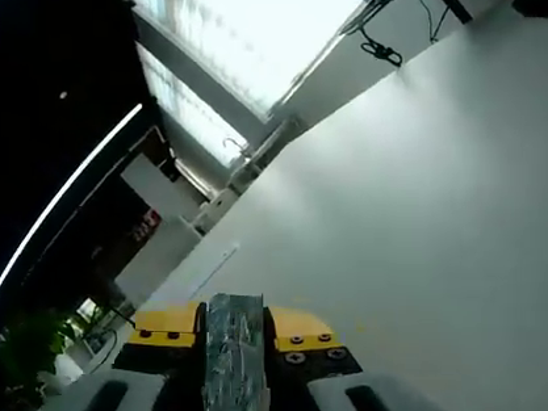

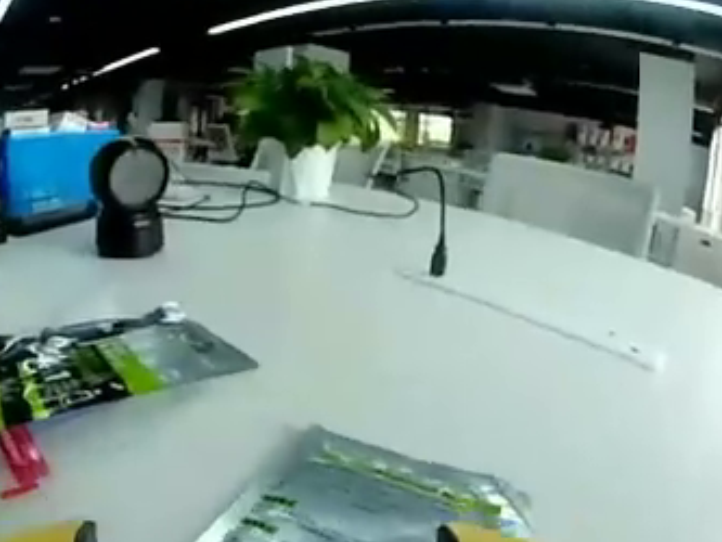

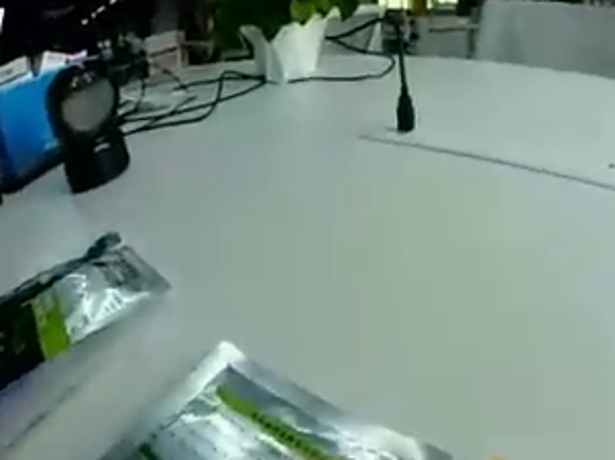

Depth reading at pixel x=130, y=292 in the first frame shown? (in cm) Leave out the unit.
105.2
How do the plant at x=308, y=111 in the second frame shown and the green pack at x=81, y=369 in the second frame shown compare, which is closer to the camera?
green pack
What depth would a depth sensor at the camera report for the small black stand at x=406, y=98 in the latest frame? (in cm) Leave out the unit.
39.3
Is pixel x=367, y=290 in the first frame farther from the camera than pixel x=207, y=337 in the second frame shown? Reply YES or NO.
NO.
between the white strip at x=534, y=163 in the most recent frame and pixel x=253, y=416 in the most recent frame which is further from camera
white strip at x=534, y=163 in the most recent frame
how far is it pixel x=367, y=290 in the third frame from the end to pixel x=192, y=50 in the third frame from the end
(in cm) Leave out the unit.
234.9
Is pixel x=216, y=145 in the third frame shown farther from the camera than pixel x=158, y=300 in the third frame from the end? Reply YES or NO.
NO.
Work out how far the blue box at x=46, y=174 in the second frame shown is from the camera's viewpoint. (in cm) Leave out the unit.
63.5
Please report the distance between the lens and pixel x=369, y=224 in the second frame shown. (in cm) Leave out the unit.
75.3
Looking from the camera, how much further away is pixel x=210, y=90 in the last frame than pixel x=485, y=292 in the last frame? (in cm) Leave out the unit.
70.6
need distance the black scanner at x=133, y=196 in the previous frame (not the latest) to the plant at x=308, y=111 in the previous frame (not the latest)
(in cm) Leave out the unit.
49.6
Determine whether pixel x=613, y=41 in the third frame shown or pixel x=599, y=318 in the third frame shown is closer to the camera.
pixel x=599, y=318 in the third frame shown
